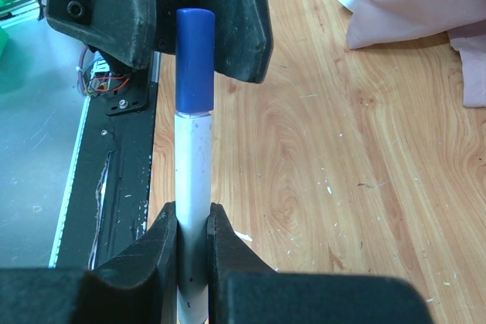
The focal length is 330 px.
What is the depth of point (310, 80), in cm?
42.8
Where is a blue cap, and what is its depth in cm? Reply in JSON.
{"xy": [195, 19], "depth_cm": 9.5}
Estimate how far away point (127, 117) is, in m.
0.491
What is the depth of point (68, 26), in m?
0.130
